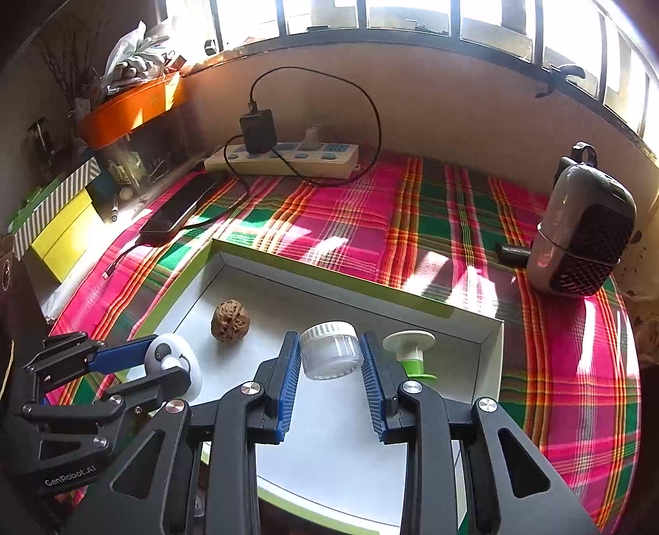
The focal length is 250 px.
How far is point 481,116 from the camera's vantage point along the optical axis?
0.277 metres

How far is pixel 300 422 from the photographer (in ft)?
0.463

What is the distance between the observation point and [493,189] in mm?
309

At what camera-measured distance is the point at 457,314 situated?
0.149 meters

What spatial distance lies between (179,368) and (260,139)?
0.345m

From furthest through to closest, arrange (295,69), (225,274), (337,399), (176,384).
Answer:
(295,69) → (225,274) → (337,399) → (176,384)

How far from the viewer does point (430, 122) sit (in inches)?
12.68

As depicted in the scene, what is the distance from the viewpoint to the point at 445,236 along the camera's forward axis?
9.57 inches

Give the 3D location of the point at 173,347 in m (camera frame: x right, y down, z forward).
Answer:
(-0.092, 0.043, 0.127)

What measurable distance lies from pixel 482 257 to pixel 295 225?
0.198m

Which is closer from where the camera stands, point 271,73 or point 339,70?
point 339,70

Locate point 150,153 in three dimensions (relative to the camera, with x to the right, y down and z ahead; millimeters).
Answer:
(-354, -246, 370)

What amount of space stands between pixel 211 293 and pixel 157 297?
71 millimetres

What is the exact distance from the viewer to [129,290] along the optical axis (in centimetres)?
22.5

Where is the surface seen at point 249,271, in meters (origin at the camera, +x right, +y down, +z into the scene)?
(-0.069, -0.004, 0.219)

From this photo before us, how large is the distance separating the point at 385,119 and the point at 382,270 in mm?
283

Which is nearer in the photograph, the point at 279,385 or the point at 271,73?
the point at 279,385

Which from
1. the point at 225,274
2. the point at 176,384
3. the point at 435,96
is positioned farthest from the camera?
the point at 435,96

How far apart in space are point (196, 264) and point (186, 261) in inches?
2.45

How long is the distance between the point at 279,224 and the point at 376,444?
8.79 inches

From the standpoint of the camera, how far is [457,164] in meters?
0.354

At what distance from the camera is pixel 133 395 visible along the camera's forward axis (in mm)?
89

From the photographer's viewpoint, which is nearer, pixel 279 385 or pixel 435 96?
pixel 279 385
